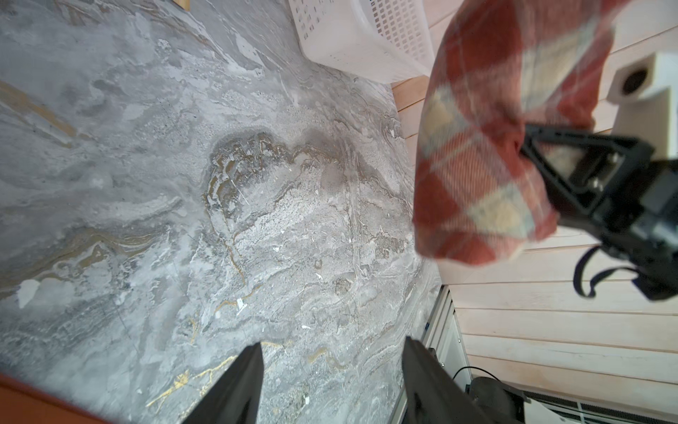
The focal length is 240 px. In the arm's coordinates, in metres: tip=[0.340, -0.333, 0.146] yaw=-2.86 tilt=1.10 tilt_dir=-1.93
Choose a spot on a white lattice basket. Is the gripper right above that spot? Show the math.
White lattice basket: pixel (366, 36)
Spot straight below the gripper: (198, 327)
Offset right in the picture ≈ 0.084 m
Offset up in the picture ≈ 0.273 m
Picture right, in the arm's axes = (cos(yaw), sin(yaw)) = (cos(-2.86), sin(-2.86)) = (-0.961, -0.278)
Picture up, in the arm's axes = (-sin(yaw), cos(yaw)) = (0.278, -0.961)
Move = offset right × picture right + offset up × picture up = 0.084 × (-0.961, -0.278) + 0.273 × (0.278, -0.961) = (-0.005, -0.286) m
New position = tip + move = (0.340, -0.333) + (-0.005, -0.286) = (0.335, -0.619) m
Distance to move = √((-0.005)² + (-0.286)²) = 0.286 m
Lined up (within 0.02 m)? 0.286 ≥ 0.02, so no
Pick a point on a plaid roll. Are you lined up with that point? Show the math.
Plaid roll: pixel (477, 165)
Spot straight below the gripper: (198, 327)
Offset right in the picture ≈ 0.115 m
Offset up in the picture ≈ 0.111 m
Picture right, in the arm's axes = (cos(yaw), sin(yaw)) = (cos(-2.86), sin(-2.86)) = (-0.961, -0.278)
Picture up, in the arm's axes = (-sin(yaw), cos(yaw)) = (0.278, -0.961)
Move = offset right × picture right + offset up × picture up = 0.115 × (-0.961, -0.278) + 0.111 × (0.278, -0.961) = (-0.080, -0.139) m
New position = tip + move = (0.340, -0.333) + (-0.080, -0.139) = (0.260, -0.472) m
Distance to move = √((-0.080)² + (-0.139)²) = 0.160 m
Lined up (within 0.02 m)? 0.160 ≥ 0.02, so no
